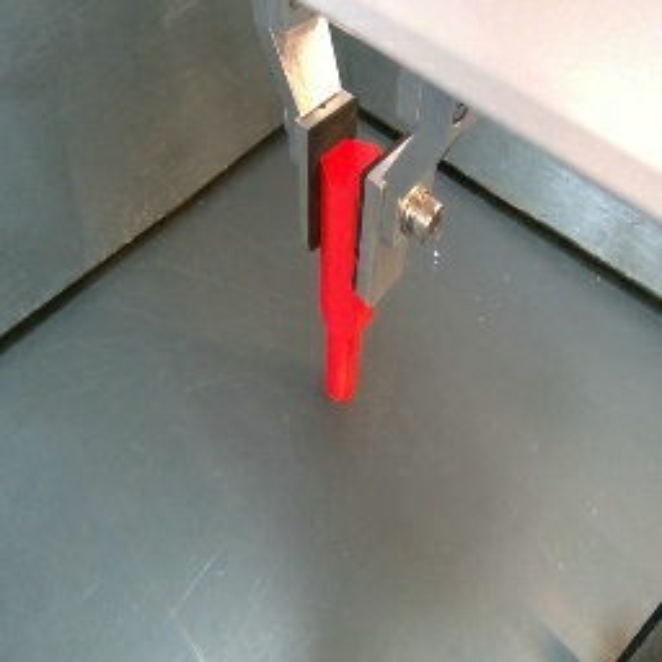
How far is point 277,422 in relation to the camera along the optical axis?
0.196 metres

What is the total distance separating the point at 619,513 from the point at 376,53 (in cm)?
27.2

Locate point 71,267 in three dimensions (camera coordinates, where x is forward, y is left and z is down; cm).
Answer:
(22.4, 14.1, -2.8)

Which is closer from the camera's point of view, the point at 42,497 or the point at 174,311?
the point at 42,497

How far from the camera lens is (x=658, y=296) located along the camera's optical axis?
23.3 centimetres

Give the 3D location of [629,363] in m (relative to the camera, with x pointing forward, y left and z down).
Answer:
(0.218, -0.167, 0.012)

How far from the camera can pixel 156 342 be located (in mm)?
216

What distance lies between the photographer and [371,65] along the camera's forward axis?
0.310 meters

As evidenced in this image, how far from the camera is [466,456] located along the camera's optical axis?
0.191 m

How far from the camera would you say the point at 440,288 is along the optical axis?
24.0cm

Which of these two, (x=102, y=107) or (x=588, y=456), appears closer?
(x=588, y=456)

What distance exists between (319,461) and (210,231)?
0.444ft

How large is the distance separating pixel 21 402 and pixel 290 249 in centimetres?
15.3

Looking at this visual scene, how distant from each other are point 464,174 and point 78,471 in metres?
0.267

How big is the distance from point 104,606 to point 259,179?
0.208 metres

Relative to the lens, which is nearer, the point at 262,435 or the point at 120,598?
the point at 120,598

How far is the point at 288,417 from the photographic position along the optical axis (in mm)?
198

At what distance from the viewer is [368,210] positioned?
12.2 cm

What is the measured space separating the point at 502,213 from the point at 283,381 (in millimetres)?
175

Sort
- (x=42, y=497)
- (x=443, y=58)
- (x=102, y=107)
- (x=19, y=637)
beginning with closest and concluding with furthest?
(x=443, y=58), (x=19, y=637), (x=42, y=497), (x=102, y=107)

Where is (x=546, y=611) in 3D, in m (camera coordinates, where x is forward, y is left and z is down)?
(0.160, -0.090, 0.083)

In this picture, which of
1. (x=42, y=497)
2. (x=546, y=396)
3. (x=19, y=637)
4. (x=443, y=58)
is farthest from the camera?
(x=546, y=396)

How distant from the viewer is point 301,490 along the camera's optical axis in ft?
0.594
